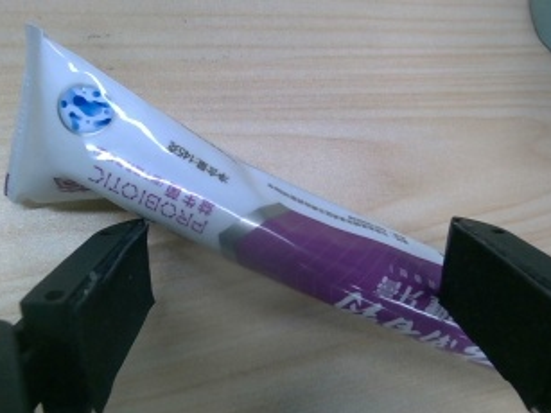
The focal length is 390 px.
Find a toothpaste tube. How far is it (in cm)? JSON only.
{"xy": [101, 148], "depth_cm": 8.9}
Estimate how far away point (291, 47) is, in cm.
13.8
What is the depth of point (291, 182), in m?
0.132
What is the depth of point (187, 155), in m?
0.094
